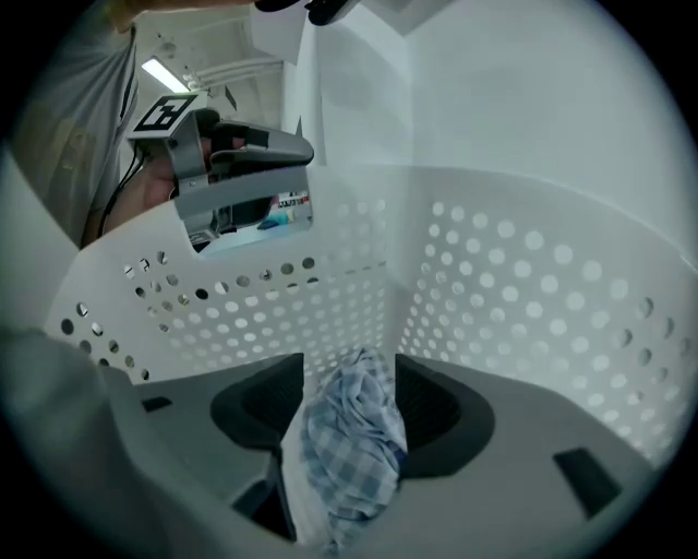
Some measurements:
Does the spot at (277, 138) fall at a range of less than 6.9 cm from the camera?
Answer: Nope
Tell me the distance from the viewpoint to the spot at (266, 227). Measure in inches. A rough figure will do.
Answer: Approx. 35 in
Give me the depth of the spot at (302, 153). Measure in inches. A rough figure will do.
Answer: Approx. 6 in
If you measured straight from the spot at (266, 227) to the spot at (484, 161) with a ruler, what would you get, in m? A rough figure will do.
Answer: Approx. 0.99 m
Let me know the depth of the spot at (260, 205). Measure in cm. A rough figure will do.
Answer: Approx. 17 cm
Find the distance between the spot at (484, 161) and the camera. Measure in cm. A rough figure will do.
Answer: Approx. 19 cm
